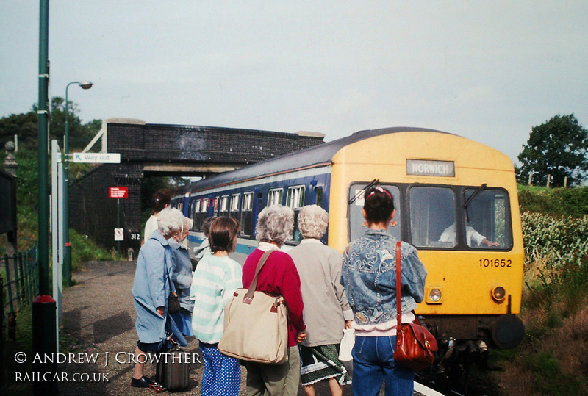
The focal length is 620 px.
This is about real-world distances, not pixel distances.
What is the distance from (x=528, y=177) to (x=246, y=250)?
42985 mm

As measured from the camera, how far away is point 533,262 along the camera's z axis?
12.1 meters

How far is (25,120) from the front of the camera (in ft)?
232

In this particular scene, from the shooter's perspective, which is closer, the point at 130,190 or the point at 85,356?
the point at 85,356

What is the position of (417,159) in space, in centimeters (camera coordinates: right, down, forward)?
(148, -47, 745)

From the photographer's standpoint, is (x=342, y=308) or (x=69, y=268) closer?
(x=342, y=308)

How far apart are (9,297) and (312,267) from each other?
4.67m

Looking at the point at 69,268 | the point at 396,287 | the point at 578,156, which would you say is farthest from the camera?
the point at 578,156

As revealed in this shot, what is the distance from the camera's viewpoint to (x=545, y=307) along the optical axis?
902cm

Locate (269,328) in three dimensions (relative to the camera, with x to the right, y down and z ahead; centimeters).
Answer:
(-16, 84, 399)

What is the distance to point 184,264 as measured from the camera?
6277 millimetres

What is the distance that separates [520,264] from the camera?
737cm

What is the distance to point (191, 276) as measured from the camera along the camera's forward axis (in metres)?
6.45

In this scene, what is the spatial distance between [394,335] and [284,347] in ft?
2.42

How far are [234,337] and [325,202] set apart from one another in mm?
3739

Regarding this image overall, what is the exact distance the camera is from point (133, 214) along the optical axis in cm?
2831

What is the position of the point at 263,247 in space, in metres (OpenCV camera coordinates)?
(-0.21, 0.35, 4.37)

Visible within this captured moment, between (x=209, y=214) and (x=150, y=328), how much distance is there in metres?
10.6

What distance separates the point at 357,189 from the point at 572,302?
3.61 metres

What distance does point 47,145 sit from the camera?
6.49m

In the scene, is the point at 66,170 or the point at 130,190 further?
the point at 130,190

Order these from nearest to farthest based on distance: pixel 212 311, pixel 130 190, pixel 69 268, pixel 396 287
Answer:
pixel 396 287 → pixel 212 311 → pixel 69 268 → pixel 130 190

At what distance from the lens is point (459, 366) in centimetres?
747
